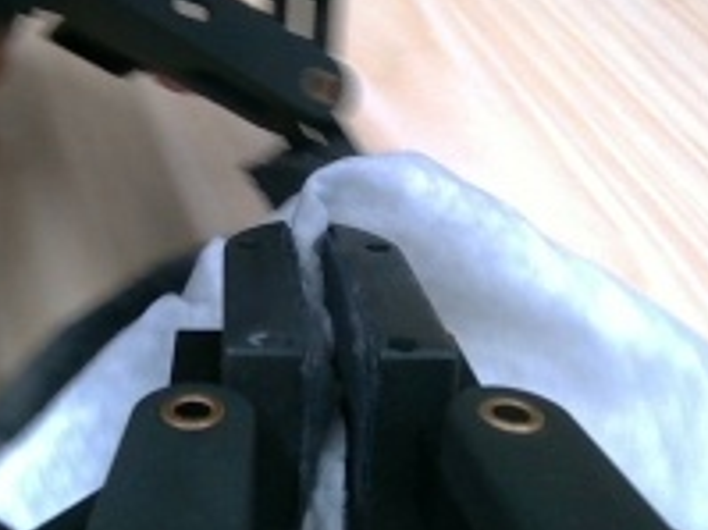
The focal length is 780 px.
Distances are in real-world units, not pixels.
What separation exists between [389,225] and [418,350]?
0.106 ft

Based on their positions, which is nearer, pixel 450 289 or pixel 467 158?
pixel 450 289

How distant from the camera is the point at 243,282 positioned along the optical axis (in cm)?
8.2

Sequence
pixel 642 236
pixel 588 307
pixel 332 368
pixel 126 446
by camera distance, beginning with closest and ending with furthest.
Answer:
1. pixel 126 446
2. pixel 332 368
3. pixel 588 307
4. pixel 642 236

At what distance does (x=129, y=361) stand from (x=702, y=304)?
0.394ft

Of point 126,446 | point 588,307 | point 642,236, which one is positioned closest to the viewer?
point 126,446

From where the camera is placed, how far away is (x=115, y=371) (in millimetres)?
89

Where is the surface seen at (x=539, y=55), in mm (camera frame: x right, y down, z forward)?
(46, -53, 202)

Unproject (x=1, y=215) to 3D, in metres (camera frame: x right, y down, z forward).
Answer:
(-0.078, -0.011, 0.162)

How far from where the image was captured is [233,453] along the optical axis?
0.06 meters

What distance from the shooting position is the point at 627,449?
106 millimetres

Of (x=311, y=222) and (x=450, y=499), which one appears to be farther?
(x=311, y=222)

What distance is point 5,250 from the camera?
0.515ft

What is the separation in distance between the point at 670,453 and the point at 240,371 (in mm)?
63

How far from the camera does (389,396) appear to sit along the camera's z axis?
72mm

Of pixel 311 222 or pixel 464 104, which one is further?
pixel 464 104

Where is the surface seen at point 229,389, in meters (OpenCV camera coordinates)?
(-0.011, 0.011, 0.070)

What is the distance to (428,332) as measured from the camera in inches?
2.95

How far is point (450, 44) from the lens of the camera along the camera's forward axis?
0.20 metres

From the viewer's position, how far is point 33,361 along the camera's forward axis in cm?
10.1

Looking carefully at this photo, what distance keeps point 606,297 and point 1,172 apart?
0.430 feet

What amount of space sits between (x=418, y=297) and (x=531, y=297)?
0.096ft
